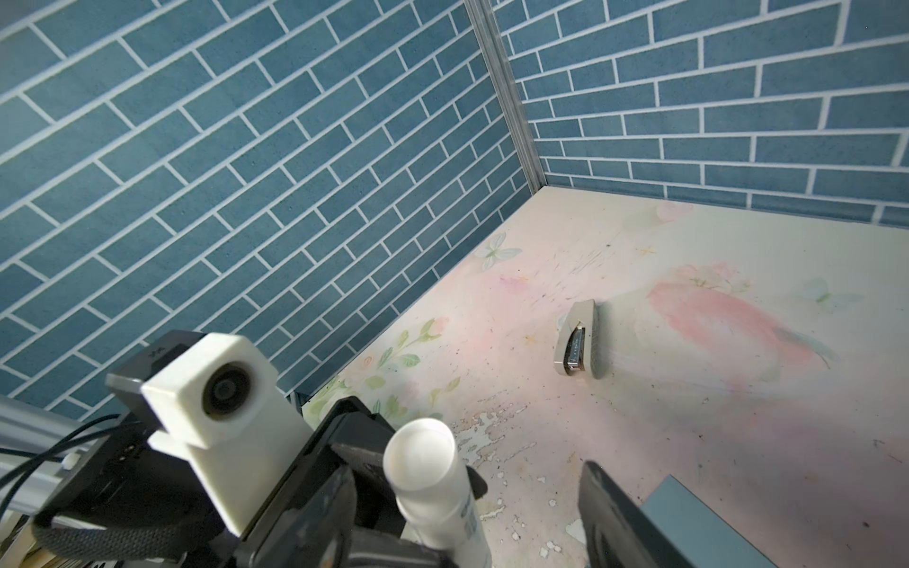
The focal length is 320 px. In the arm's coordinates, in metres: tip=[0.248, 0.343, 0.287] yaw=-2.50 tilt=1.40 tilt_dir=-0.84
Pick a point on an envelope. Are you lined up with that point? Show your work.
Envelope: at (713, 536)
Spot straight below the gripper: (458, 480)
Gap right in the picture ≈ 0.098 m
Gap up in the picture ≈ 0.049 m (measured parallel to the ground, though from here the point appears below the landing spot)
Picture right, in the arm's axes = (cos(yaw), sin(yaw)) = (cos(-2.50), sin(-2.50)) = (-0.801, -0.598)
Picture up, in the arm's axes = (-sin(yaw), cos(yaw)) = (0.598, -0.801)
Move = gap right × picture right + gap up × picture up = 0.098 × (-0.801, -0.598) + 0.049 × (0.598, -0.801) = (-0.049, -0.098) m
Goal = tip + move = (0.248, 0.343) + (-0.049, -0.098) = (0.199, 0.245) m
Distance to move = √((-0.049)² + (-0.098)²) = 0.110 m
Lined up (within 0.02 m)? 0.110 ≥ 0.02, so no
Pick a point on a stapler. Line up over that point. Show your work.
Stapler: at (581, 344)
Spot straight below the gripper: (458, 480)
Gap right in the picture ≈ 0.054 m
Gap up in the picture ≈ 0.244 m
Picture right, in the arm's axes = (cos(yaw), sin(yaw)) = (cos(-2.50), sin(-2.50)) = (-0.801, -0.598)
Picture up, in the arm's axes = (-sin(yaw), cos(yaw)) = (0.598, -0.801)
Move = gap right × picture right + gap up × picture up = 0.054 × (-0.801, -0.598) + 0.244 × (0.598, -0.801) = (0.103, -0.228) m
Goal = tip + move = (0.248, 0.343) + (0.103, -0.228) = (0.351, 0.115) m
Distance to move = √(0.103² + (-0.228)²) = 0.250 m
Lined up to begin with (within 0.02 m)? 0.250 ≥ 0.02, so no
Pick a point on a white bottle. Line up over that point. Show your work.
White bottle: at (428, 462)
Spot straight below the gripper: (458, 480)
Gap right in the picture ≈ -0.009 m
Gap up in the picture ≈ 0.006 m
Picture right, in the arm's axes = (cos(yaw), sin(yaw)) = (cos(-2.50), sin(-2.50)) = (-0.801, -0.598)
Picture up, in the arm's axes = (-sin(yaw), cos(yaw)) = (0.598, -0.801)
Move = gap right × picture right + gap up × picture up = -0.009 × (-0.801, -0.598) + 0.006 × (0.598, -0.801) = (0.011, 0.001) m
Goal = tip + move = (0.248, 0.343) + (0.011, 0.001) = (0.259, 0.344) m
Distance to move = √(0.011² + 0.001²) = 0.011 m
Lined up to begin with (within 0.02 m)? 0.011 < 0.02, so yes
